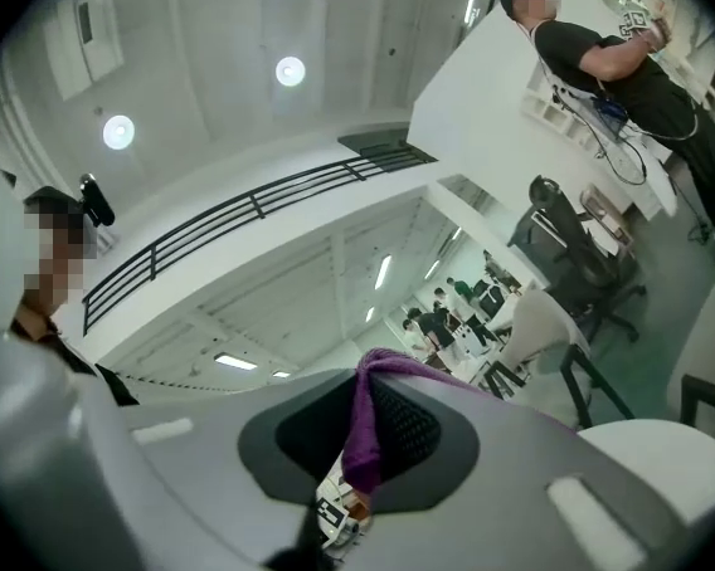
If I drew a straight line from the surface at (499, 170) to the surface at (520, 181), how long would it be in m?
Around 0.37 m.
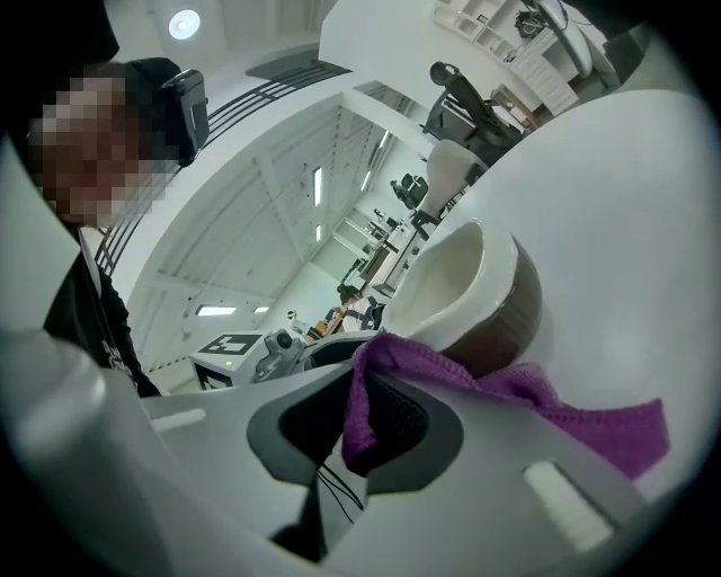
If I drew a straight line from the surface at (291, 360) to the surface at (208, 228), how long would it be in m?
Around 2.68 m.
